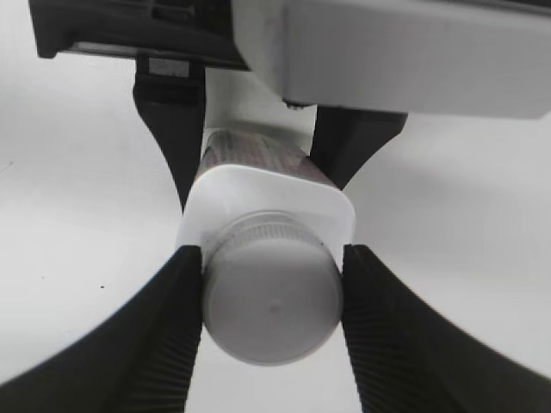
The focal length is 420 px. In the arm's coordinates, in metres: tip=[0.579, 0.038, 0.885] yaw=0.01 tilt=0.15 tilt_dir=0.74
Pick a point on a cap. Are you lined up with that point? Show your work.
Cap: pixel (271, 297)
Spot straight below the gripper: (273, 279)
Gap right in the image ≈ -0.002 m
Gap up in the image ≈ 0.002 m
Image right, in the arm's axes = (cos(yaw), sin(yaw)) = (cos(0.01), sin(0.01)) = (1.000, 0.010)
Image up, in the arm's axes = (-sin(yaw), cos(yaw)) = (-0.010, 1.000)
Move = gap right * image right + gap up * image up = -0.002 * (1.000, 0.010) + 0.002 * (-0.010, 1.000) = (-0.002, 0.002) m
Goal = tip + move = (0.579, 0.038) + (-0.002, 0.002) = (0.577, 0.040) m
Distance to move = sqrt((-0.002)^2 + 0.002^2) = 0.003 m
Lined up (within 0.02 m)? 0.003 < 0.02, so yes
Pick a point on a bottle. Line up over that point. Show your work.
Bottle: pixel (250, 185)
Spot straight below the gripper: (273, 279)
Gap right in the image ≈ -0.005 m
Gap up in the image ≈ 0.023 m
Image right, in the arm's axes = (cos(yaw), sin(yaw)) = (cos(0.01), sin(0.01)) = (1.000, 0.010)
Image up, in the arm's axes = (-sin(yaw), cos(yaw)) = (-0.010, 1.000)
Move = gap right * image right + gap up * image up = -0.005 * (1.000, 0.010) + 0.023 * (-0.010, 1.000) = (-0.005, 0.023) m
Goal = tip + move = (0.579, 0.038) + (-0.005, 0.023) = (0.574, 0.061) m
Distance to move = sqrt((-0.005)^2 + 0.023^2) = 0.024 m
Lined up already (within 0.02 m)? 0.024 >= 0.02, so no
